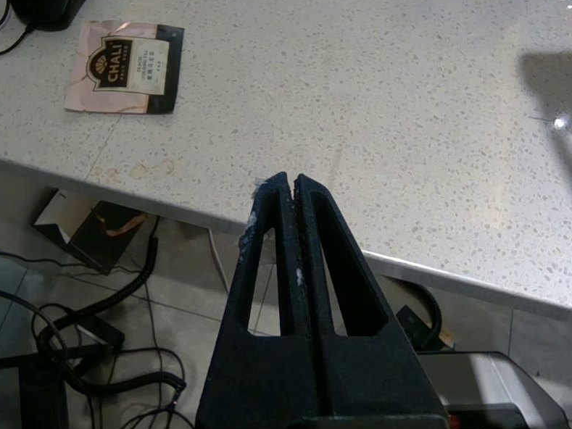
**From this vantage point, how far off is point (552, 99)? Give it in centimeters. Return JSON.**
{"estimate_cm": 41}

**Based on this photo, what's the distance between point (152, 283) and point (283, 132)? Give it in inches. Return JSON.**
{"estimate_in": 38}

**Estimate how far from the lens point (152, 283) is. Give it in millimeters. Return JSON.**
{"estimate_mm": 1237}

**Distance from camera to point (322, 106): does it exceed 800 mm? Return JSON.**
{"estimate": false}

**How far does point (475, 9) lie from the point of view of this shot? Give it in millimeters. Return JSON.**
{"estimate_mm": 438}

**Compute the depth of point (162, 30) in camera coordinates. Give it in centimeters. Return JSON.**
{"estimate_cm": 41}

